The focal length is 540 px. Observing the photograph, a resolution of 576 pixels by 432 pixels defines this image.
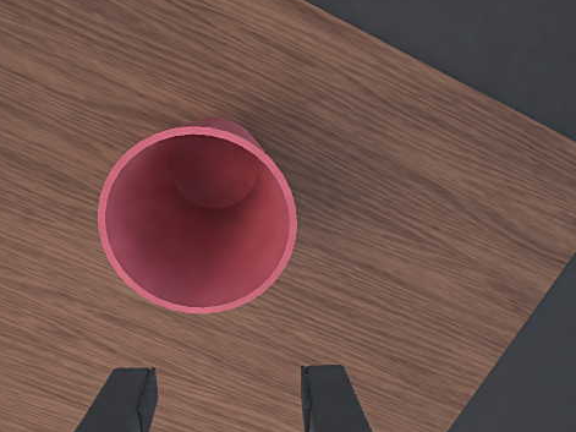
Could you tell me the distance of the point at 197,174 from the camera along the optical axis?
31.6 centimetres

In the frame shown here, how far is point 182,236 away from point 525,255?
0.219m

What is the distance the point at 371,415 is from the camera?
1.265 ft

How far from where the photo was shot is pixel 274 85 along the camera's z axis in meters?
0.306

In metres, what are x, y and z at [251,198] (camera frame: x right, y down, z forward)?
(-0.021, -0.010, 0.311)

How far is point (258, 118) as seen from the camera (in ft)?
1.023

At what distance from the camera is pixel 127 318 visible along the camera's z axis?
34.9 centimetres

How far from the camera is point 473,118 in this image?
32.0cm

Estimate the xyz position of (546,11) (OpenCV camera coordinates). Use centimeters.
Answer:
(14.3, -11.4, 30.6)

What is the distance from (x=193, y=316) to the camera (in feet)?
1.152

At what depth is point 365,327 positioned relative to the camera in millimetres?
362

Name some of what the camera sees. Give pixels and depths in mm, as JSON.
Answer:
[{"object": "cup", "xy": [197, 217], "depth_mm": 309}]
